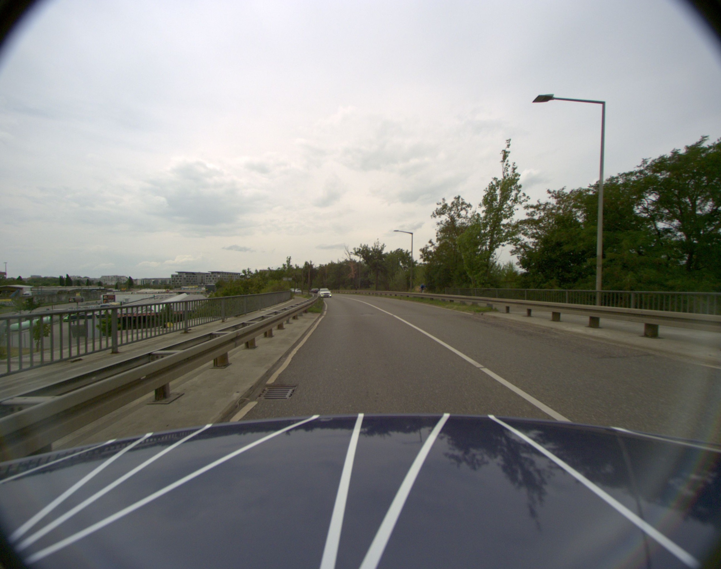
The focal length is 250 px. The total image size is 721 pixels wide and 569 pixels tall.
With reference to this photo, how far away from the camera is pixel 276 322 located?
6784 millimetres

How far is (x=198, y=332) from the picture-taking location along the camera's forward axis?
864cm

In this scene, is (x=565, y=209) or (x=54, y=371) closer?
(x=54, y=371)

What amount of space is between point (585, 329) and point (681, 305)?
4.77 meters

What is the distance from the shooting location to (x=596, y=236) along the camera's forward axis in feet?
32.7

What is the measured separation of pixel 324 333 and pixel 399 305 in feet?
31.6

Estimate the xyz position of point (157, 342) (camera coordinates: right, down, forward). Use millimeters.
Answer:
(-5694, 1543, 7065)

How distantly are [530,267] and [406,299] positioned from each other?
9.90 m

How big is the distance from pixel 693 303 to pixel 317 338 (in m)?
11.7

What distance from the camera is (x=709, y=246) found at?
32.7 feet

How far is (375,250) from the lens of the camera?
39857mm

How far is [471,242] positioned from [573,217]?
256 inches

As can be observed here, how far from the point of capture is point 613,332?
22.1 ft

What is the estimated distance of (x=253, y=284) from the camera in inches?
2328

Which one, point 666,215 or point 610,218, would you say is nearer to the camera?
point 666,215

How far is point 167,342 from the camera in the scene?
7.10 metres

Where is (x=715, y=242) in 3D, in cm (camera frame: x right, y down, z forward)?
(1540, -195, 1103)

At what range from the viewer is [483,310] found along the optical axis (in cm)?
1214

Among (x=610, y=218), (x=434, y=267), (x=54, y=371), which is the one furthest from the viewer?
(x=434, y=267)

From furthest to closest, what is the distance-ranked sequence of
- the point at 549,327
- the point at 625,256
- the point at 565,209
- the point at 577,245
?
the point at 565,209 → the point at 577,245 → the point at 625,256 → the point at 549,327

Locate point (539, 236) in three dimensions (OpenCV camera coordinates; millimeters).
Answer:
(13243, -3823, 18883)

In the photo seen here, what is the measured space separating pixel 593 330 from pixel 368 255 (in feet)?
106

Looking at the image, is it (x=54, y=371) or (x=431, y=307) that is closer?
(x=54, y=371)
